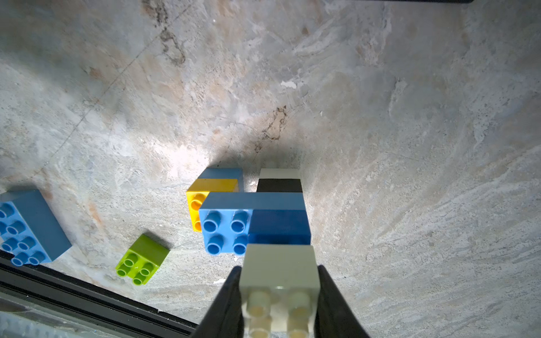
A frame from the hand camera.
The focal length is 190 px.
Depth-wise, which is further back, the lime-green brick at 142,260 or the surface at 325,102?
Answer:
The lime-green brick at 142,260.
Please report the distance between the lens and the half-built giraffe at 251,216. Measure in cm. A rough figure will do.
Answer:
Approximately 10 cm.
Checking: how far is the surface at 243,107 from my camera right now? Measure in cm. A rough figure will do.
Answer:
Approximately 15 cm.
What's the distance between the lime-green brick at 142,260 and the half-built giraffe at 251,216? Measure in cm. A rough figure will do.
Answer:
Approximately 15 cm.
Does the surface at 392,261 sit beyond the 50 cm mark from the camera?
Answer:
No.
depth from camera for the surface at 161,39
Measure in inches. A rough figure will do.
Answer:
Approximately 5 in.
